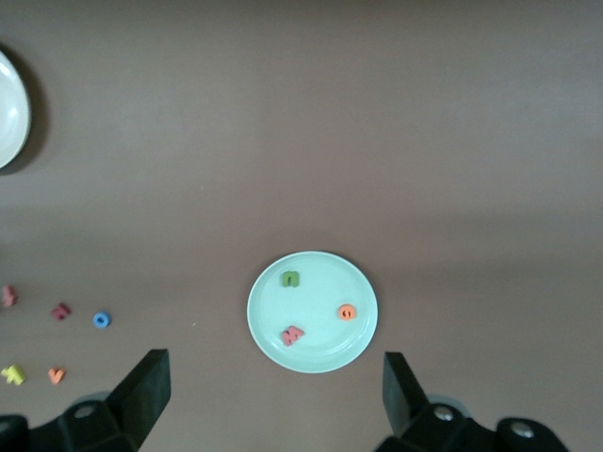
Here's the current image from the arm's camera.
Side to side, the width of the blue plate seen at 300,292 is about 199 mm.
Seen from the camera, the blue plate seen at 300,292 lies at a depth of 571 mm.
